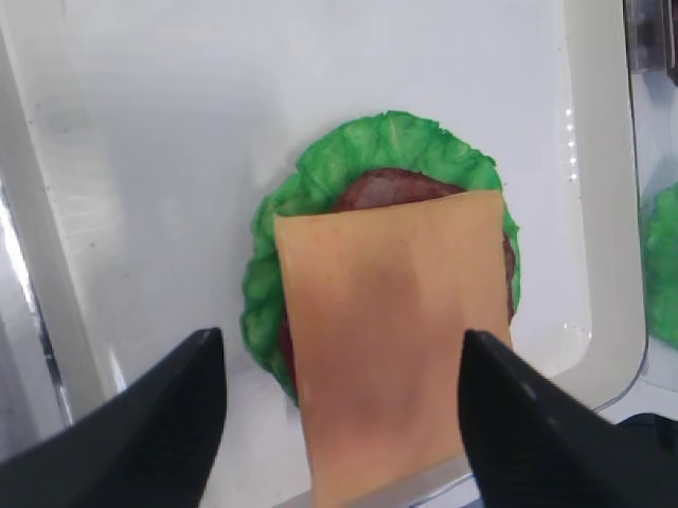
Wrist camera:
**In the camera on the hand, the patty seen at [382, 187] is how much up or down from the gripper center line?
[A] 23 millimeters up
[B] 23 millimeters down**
[A]

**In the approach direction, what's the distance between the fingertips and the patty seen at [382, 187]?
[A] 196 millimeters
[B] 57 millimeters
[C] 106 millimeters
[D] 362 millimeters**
[B]

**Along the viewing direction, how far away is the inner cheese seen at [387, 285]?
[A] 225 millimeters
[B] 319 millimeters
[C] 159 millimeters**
[C]

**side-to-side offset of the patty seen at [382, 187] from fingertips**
13 millimeters right

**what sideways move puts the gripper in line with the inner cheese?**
14 millimeters right

